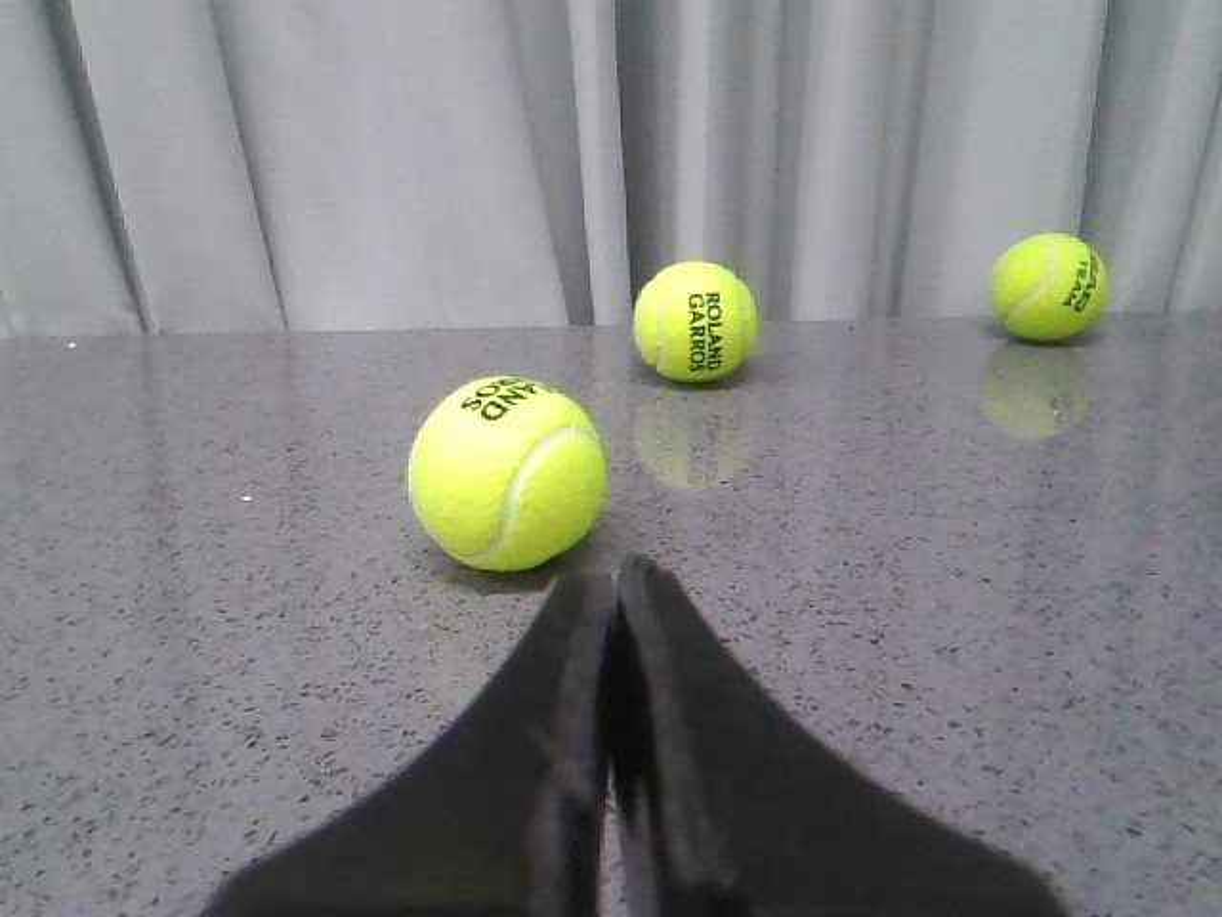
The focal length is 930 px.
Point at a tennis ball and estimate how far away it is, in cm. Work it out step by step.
Position in the image: (506, 463)
Edge pixels: (419, 519), (593, 424)
Size in pixels = √((593 - 419)² + (519 - 424)²) = 198 px
Actual size ≈ 6.8 cm
Distance from the camera = focal length × actual size / size in pixels = 930 × 6.8 / 198 = 31.9 cm
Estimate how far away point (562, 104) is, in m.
0.622
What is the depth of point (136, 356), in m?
0.629
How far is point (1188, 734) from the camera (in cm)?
24.4
